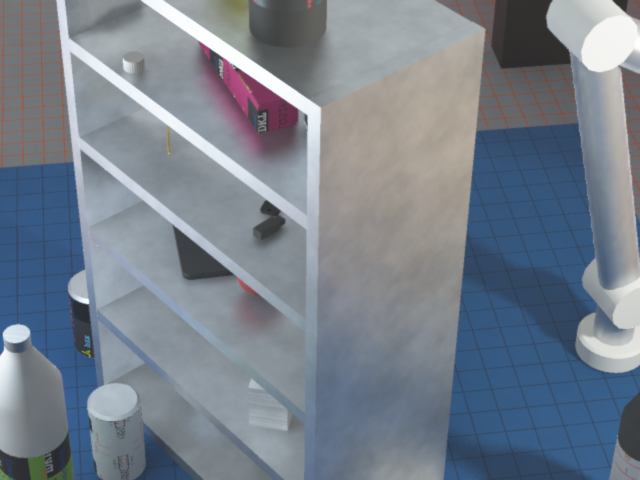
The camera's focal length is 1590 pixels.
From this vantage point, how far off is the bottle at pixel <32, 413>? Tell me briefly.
In camera coordinates, the bottle at pixel <32, 413> has a depth of 1.80m.

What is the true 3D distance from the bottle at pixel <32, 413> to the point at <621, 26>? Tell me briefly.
The distance from the bottle at pixel <32, 413> to the point at <621, 26> is 0.80m.

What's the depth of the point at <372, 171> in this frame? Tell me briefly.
In camera coordinates, the point at <372, 171> has a depth of 1.55m.

